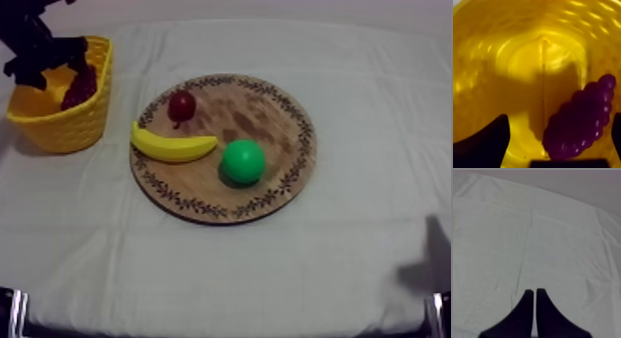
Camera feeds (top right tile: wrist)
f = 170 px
From where the picture was taken, the yellow basket at 487,67 is about 0.213 meters away.
Relative to the camera, point 514,131 sits at a depth of 0.235 meters.
The range from the camera to point 526,14 is 0.175 meters.
